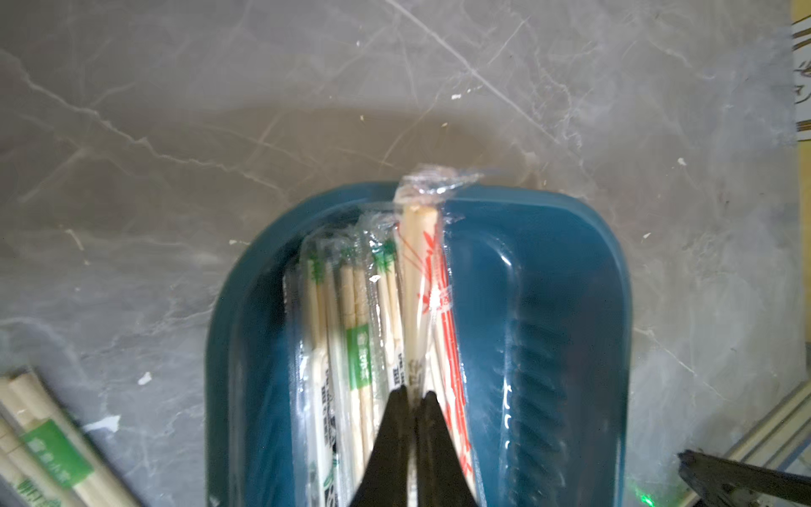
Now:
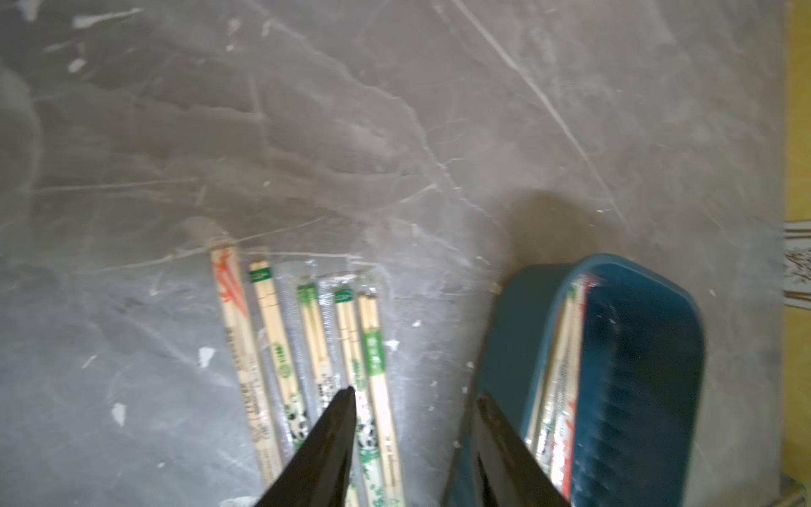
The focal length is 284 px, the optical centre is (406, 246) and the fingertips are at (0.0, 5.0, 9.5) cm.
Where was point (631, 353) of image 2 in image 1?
[542, 301]
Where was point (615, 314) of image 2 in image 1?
[508, 249]
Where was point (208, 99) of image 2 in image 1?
out of view
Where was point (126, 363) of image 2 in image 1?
out of view
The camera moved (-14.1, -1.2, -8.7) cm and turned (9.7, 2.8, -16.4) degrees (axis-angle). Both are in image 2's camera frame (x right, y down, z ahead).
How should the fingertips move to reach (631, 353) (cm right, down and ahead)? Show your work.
In image 1: (542, 301)
Lens distortion: small
With the camera's turn undone = (542, 301) rotated by (-9.7, -2.8, 16.4) degrees = (504, 387)
Disparity in x = 504 - 631 = -127 px
Pixels from centre = 504 - 406 = 98 px
Depth = (focal length * move right - pixels from centre * move ahead) / disparity = (284 * (-14.1) - 98 * (-8.7)) / (-127) = (-4004.4 - (-852.6)) / (-127) = -3151.8 / (-127) = 24.8 cm
Right of the camera ≈ 19.7 cm
Down from the camera ≈ 8.8 cm
From the fingertips = (right, down, depth) - fingertips = (19.7, 8.8, 24.8) - (0.0, 5.0, 9.5) = (19.7, 3.8, 15.3) cm
Between the fingers? no
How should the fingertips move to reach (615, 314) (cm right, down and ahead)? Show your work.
In image 1: (508, 249)
Lens distortion: small
With the camera's turn undone = (508, 249) rotated by (-9.7, -2.8, 16.4) degrees = (483, 324)
Disparity in x = 483 - 615 = -132 px
Pixels from centre = 483 - 406 = 77 px
Depth = (focal length * move right - pixels from centre * move ahead) / disparity = (284 * (-14.1) - 77 * (-8.7)) / (-132) = (-4004.4 - (-669.9)) / (-132) = -3334.5 / (-132) = 25.3 cm
Right of the camera ≈ 18.7 cm
Down from the camera ≈ 5.6 cm
From the fingertips = (right, down, depth) - fingertips = (18.7, 5.6, 25.3) - (0.0, 5.0, 9.5) = (18.7, 0.6, 15.8) cm
Between the fingers? no
